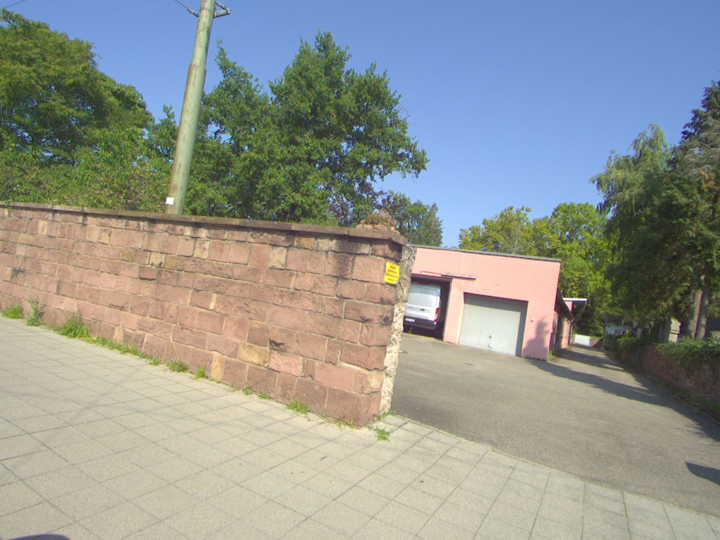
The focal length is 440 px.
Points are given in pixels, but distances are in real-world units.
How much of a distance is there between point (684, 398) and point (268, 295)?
12.5m

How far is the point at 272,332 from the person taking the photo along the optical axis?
5058 millimetres

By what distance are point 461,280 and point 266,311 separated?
15719 millimetres

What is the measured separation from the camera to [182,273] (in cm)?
588

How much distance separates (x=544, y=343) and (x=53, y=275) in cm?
1671

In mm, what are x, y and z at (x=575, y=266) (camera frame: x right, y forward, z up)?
(35209, 72465, 519)

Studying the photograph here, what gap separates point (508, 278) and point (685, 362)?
275 inches

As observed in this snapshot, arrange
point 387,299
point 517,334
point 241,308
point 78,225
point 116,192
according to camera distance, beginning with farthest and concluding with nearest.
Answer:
point 517,334 → point 116,192 → point 78,225 → point 241,308 → point 387,299

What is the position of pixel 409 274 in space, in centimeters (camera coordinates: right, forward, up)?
(58, 518, -5)

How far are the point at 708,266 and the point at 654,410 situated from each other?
11.0 metres

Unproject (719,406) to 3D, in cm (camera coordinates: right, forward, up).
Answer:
(872, 1067, -318)

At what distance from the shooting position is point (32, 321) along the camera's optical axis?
727cm

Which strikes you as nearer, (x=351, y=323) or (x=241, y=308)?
(x=351, y=323)

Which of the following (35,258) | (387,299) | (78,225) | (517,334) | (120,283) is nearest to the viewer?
(387,299)

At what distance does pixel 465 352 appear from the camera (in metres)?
16.8

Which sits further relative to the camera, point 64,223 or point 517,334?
point 517,334

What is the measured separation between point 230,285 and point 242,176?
21247mm

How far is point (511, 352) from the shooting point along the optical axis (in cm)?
1890

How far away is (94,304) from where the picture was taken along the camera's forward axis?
674 cm

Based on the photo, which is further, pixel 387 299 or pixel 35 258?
pixel 35 258

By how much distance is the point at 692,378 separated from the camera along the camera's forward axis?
13.4 m

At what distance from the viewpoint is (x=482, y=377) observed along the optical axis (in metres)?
10.2

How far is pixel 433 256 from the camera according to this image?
20588mm
